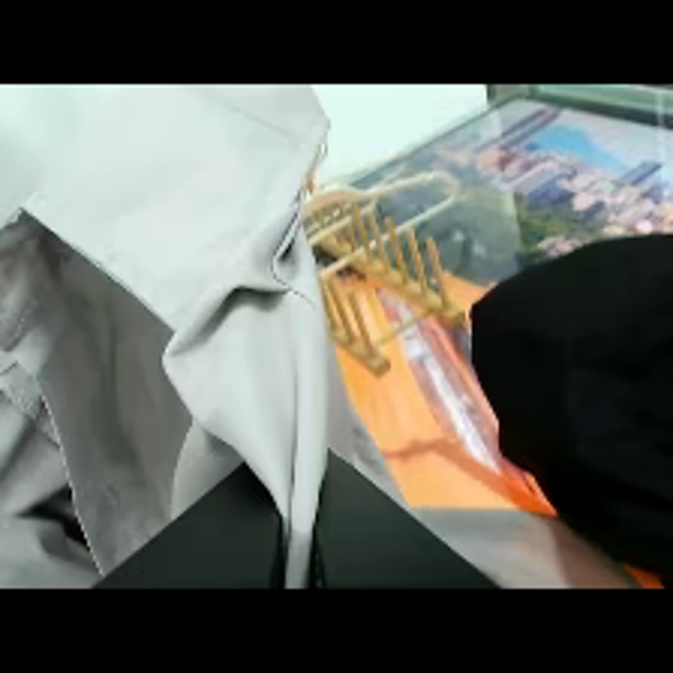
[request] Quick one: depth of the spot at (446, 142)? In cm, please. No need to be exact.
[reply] 120cm.
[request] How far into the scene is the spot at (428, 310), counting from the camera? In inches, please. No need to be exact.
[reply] 32in.
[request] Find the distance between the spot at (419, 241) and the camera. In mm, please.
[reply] 951mm.
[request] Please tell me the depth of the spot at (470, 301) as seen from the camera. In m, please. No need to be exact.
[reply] 0.80m.
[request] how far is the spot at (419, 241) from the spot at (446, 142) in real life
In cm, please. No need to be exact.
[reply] 35cm.
